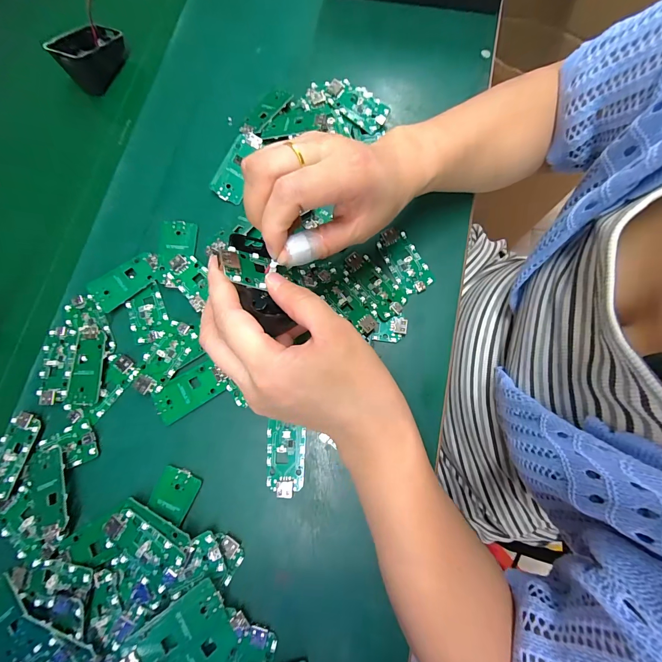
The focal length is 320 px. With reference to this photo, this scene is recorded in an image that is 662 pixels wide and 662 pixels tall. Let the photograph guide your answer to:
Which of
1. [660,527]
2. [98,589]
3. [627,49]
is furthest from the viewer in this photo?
[98,589]

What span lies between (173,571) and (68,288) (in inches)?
9.85

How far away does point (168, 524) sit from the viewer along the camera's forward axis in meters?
0.234

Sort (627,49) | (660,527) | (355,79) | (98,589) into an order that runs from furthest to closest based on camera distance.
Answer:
(355,79) → (98,589) → (627,49) → (660,527)

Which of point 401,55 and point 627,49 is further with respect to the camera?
point 401,55

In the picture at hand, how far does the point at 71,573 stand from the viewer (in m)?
0.229

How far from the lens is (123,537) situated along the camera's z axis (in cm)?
23.4

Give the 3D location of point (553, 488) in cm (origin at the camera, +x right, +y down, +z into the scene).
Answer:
(14.0, 9.9, 20.0)

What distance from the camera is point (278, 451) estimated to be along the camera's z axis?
252 mm

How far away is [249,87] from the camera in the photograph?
1.088ft

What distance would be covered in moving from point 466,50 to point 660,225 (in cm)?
29.9

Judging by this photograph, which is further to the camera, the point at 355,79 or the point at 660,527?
the point at 355,79

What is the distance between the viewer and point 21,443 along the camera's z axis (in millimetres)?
254

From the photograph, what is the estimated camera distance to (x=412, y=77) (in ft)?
1.126

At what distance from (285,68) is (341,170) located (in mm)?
260

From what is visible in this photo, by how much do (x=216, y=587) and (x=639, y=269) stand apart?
34.9cm

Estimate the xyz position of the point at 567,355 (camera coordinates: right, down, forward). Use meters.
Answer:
(0.161, 0.016, 0.217)

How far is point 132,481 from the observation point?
0.251 meters

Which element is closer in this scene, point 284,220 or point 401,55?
point 284,220

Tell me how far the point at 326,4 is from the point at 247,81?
0.129 m

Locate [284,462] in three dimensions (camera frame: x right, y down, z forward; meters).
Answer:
(-0.037, 0.104, 0.253)

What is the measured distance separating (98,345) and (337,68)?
0.361 metres

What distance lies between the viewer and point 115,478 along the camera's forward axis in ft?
0.826
